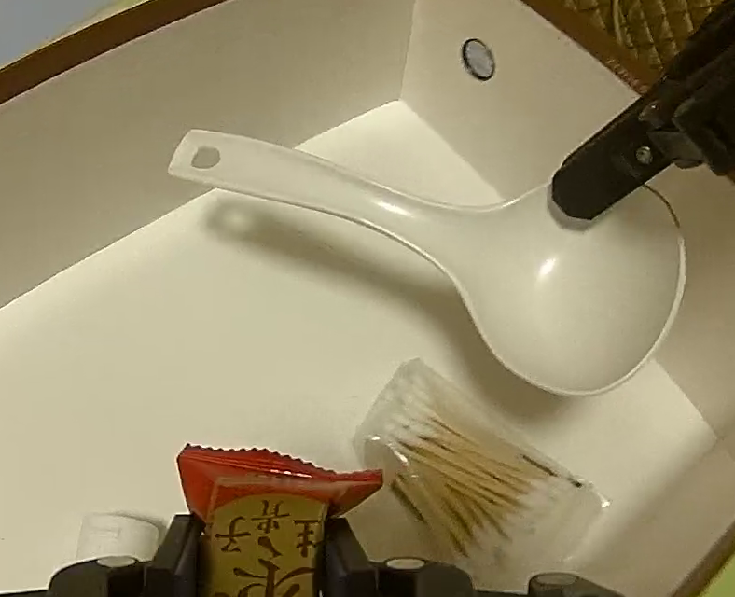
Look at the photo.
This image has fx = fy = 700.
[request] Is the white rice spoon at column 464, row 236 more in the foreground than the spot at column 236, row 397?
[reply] Yes.
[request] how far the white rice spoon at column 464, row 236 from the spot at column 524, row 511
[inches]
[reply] It comes to 4.1 in.
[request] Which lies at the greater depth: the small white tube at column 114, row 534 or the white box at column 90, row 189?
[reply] I'd go with the white box.
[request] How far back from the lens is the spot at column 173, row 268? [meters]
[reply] Its depth is about 0.300 m.
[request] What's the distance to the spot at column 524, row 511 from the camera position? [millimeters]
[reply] The depth is 247 mm.
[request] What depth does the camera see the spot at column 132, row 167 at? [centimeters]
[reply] Roughly 27.6 cm from the viewpoint.
